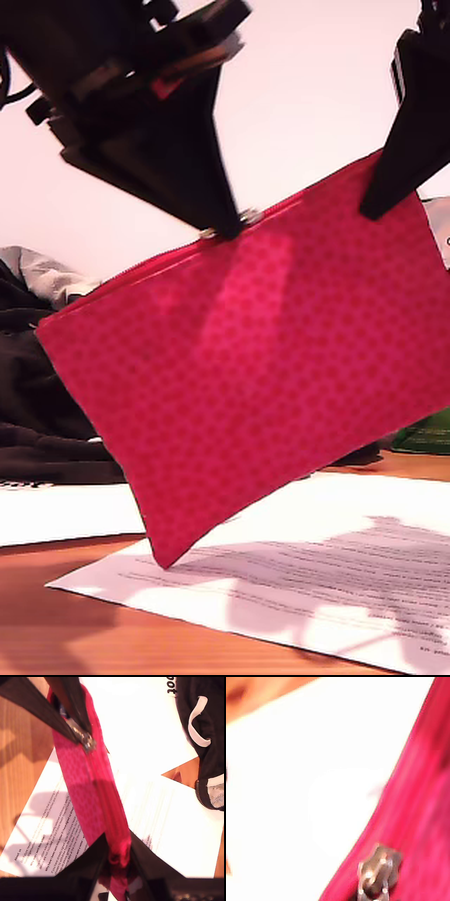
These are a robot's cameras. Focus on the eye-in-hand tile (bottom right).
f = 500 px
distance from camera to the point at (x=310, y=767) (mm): 366
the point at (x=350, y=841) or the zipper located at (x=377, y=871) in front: zipper located at (x=377, y=871)
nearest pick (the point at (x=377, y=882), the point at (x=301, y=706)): point at (x=377, y=882)
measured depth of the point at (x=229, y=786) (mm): 374
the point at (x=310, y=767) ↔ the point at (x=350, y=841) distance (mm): 68
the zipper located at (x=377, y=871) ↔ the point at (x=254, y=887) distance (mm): 225
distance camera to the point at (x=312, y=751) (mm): 373
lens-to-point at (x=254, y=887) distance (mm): 329
